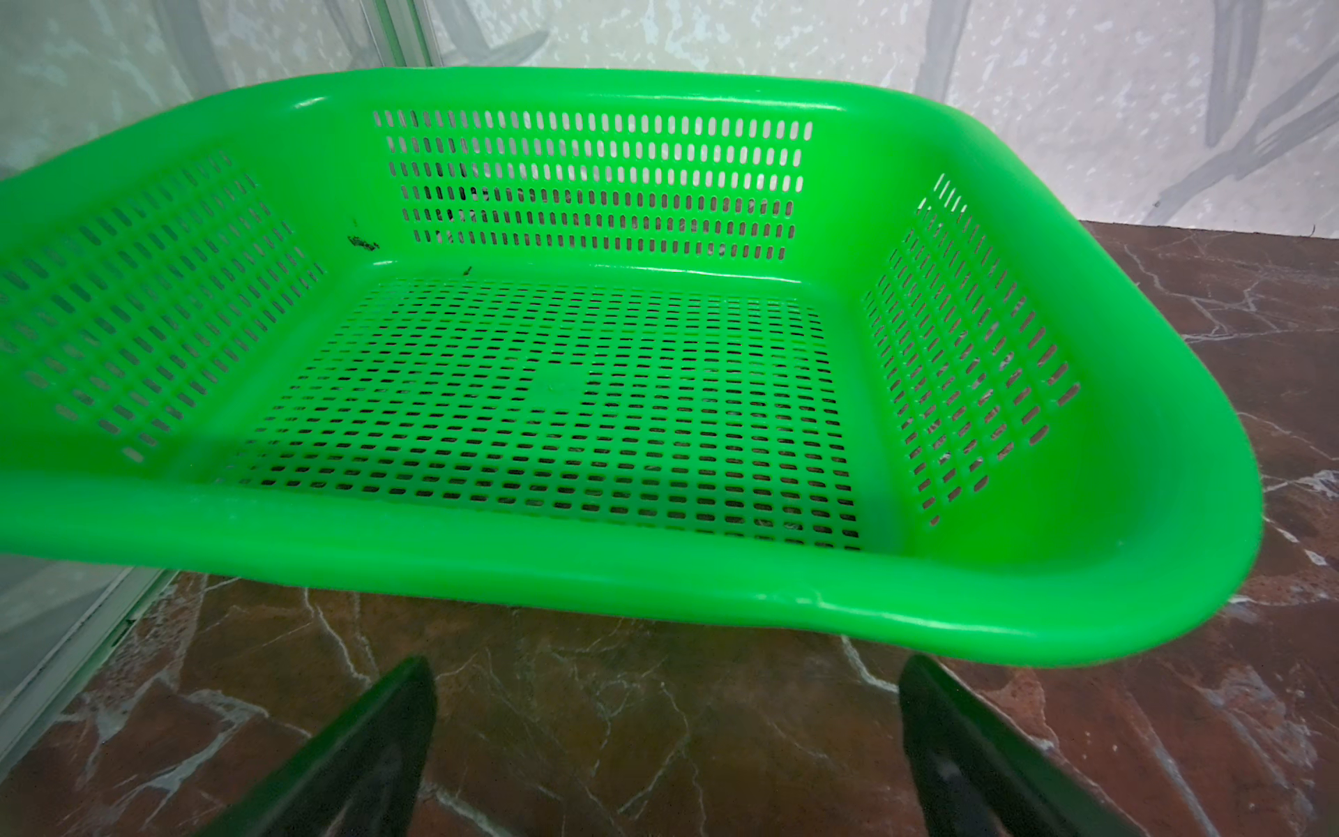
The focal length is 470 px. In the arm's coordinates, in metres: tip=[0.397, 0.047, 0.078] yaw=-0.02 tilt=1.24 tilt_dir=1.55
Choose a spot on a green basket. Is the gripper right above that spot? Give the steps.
Green basket: at (602, 341)
Going straight down, the gripper lands at: (663, 762)
Gap right in the image ≈ -0.033 m
Gap up in the image ≈ 0.178 m
Image right, in the arm's axes = (cos(yaw), sin(yaw)) = (cos(-0.02), sin(-0.02)) = (1.000, -0.020)
Image up, in the arm's axes = (-sin(yaw), cos(yaw)) = (0.020, 1.000)
Move = gap right × image right + gap up × image up = -0.033 × (1.000, -0.020) + 0.178 × (0.020, 1.000) = (-0.029, 0.179) m
Target = tip + move = (0.397, 0.047) + (-0.029, 0.179) = (0.368, 0.226) m
Length of the move = √((-0.029)² + 0.179²) = 0.181 m
Lined up (within 0.02 m)? 0.181 ≥ 0.02, so no
